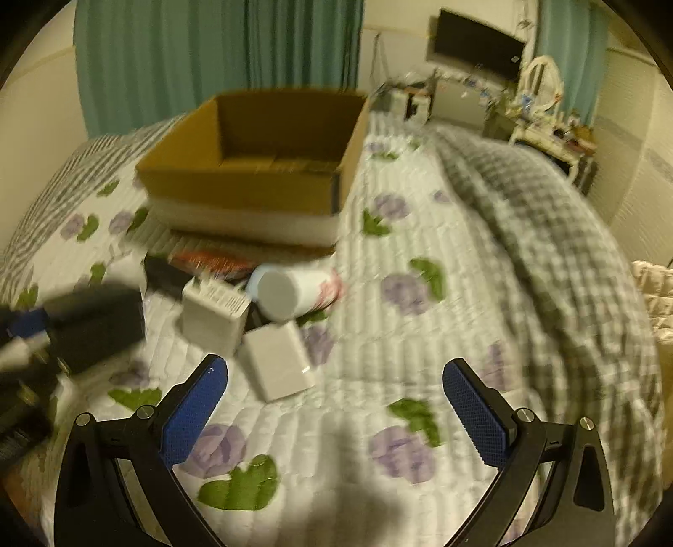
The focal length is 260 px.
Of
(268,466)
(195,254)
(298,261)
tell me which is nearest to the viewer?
(268,466)

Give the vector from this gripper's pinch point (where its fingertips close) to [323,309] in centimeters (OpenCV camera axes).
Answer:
(-1.2, -1.3, 10.1)

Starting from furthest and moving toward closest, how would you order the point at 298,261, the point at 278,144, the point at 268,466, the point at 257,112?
the point at 278,144
the point at 257,112
the point at 298,261
the point at 268,466

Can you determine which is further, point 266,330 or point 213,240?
point 213,240

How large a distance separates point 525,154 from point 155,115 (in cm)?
151.5

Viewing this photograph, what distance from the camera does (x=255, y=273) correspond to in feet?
0.771

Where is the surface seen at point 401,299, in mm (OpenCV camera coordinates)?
(57, 15, 224)

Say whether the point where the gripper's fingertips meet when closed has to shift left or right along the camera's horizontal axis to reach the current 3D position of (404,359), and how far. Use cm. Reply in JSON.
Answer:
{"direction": "right", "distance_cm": 5.1}

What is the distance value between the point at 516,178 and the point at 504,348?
0.244 meters

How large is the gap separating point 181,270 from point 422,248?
9.22 inches

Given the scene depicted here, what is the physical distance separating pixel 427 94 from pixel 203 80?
1.474 metres

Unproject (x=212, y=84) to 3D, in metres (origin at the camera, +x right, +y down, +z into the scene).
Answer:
(-0.831, -1.333, 1.214)

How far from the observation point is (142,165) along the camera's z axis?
0.198m

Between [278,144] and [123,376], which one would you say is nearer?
[123,376]

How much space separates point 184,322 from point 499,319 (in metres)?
0.267

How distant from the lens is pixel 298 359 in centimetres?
17.6

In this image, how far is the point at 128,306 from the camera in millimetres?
115

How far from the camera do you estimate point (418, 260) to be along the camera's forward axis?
0.814 ft

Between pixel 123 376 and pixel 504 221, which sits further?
pixel 504 221

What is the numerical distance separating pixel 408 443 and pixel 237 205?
0.233 meters

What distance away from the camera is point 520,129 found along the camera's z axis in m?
1.240

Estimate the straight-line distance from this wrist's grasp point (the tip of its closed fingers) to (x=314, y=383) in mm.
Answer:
60

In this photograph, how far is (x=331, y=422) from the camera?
0.161 m

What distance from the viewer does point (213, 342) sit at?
7.32 inches

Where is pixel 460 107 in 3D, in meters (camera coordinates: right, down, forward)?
(0.855, -1.205, 1.329)

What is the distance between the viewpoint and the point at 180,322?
20.3 centimetres

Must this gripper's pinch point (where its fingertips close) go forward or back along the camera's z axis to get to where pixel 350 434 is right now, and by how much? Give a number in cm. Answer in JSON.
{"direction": "forward", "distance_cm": 2.1}
